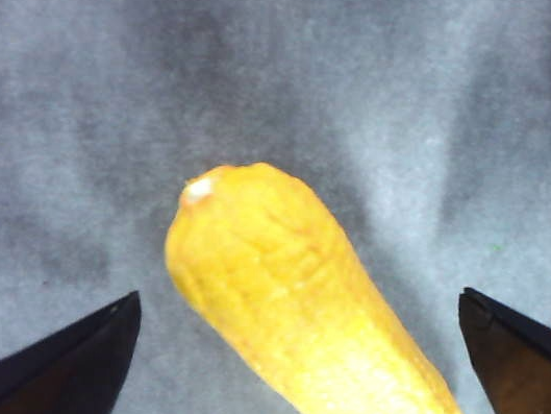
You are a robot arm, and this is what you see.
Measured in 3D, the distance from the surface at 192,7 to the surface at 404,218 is 9 centimetres.
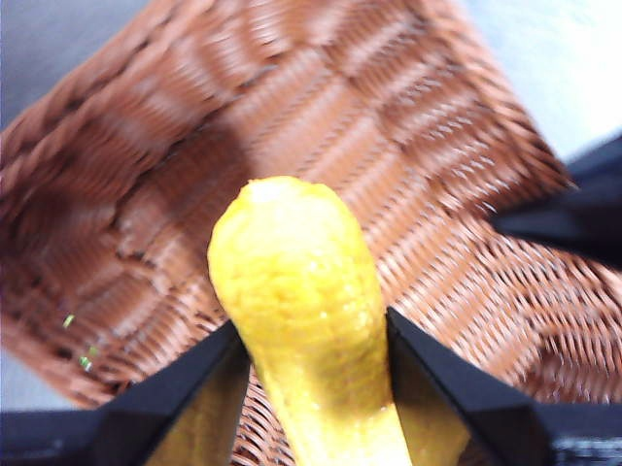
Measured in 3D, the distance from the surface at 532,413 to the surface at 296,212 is 7 centimetres.
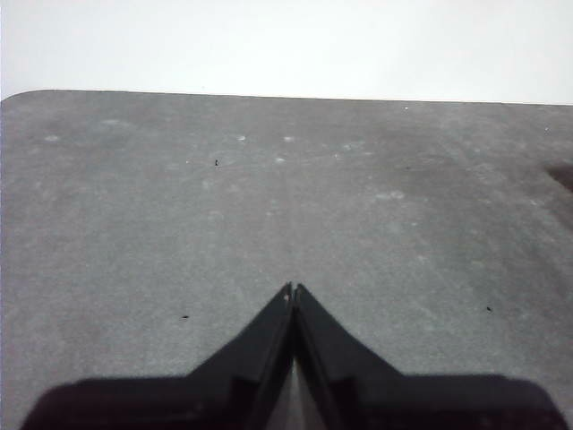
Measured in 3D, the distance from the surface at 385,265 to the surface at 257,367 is 27 centimetres.
